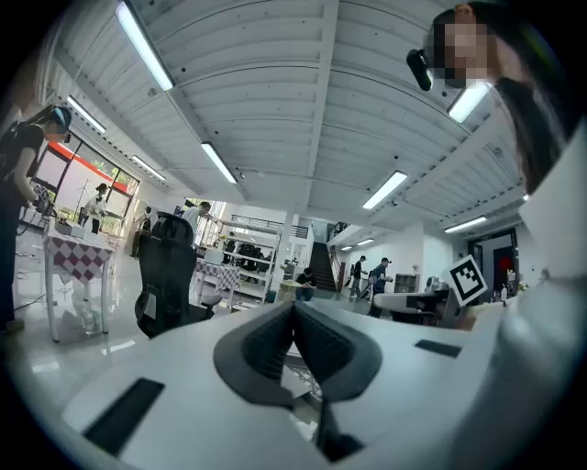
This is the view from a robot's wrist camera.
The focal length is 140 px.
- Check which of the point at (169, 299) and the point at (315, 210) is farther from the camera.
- The point at (315, 210)
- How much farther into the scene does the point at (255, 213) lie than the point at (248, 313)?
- 4.59 m
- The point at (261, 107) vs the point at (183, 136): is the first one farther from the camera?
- No
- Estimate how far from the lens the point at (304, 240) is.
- 4.40 m
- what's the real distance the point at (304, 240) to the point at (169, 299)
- 3.93 m
